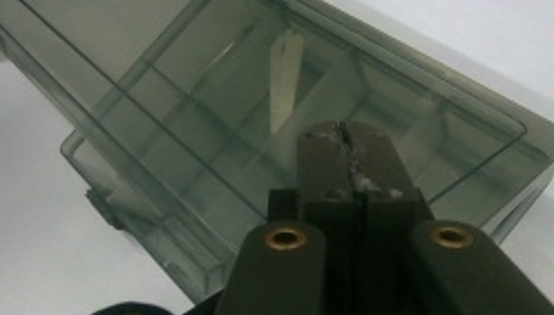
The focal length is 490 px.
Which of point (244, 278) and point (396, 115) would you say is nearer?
point (244, 278)

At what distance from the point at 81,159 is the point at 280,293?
21.2 cm

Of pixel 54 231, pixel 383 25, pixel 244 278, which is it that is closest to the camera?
pixel 244 278

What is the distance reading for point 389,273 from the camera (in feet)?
0.278

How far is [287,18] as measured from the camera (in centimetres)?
25.8

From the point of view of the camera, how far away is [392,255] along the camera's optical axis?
0.084m

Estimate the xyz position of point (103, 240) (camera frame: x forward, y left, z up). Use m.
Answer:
(0.275, 0.097, -0.047)

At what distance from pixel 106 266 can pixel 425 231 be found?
22.7 centimetres

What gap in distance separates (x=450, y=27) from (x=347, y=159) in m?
0.182

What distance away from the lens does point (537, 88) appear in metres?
0.222

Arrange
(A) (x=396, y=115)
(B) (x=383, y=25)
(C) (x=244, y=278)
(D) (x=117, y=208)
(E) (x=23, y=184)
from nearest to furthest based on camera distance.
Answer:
1. (C) (x=244, y=278)
2. (A) (x=396, y=115)
3. (D) (x=117, y=208)
4. (B) (x=383, y=25)
5. (E) (x=23, y=184)

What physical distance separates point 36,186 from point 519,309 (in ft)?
1.014

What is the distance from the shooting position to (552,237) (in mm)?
195

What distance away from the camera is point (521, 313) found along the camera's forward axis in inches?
2.29

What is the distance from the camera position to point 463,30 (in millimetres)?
247

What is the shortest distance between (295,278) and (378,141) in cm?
5.0

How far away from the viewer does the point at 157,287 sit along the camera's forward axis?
0.251 m

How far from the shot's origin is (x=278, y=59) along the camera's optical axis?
24.9 centimetres

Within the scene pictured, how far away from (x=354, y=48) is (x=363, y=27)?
0.063 ft

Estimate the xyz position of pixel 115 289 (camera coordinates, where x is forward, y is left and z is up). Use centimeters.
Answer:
(25.9, 8.6, -7.0)

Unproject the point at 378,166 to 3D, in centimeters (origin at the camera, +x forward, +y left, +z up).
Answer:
(9.6, -2.0, -0.2)

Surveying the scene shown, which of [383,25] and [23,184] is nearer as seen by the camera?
[383,25]
